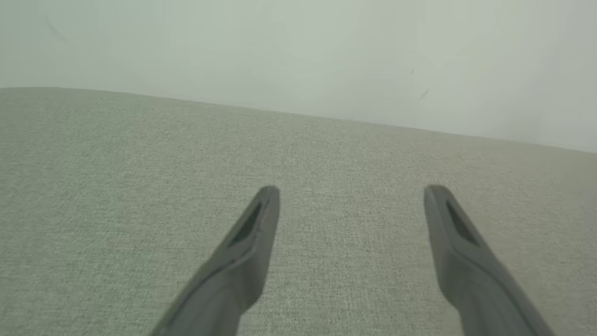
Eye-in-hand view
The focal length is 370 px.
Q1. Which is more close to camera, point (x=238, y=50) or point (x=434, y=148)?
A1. Point (x=434, y=148).

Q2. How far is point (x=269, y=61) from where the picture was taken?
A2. About 58.7 cm.

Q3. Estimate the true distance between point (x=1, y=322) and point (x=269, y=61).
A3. About 47.7 cm.

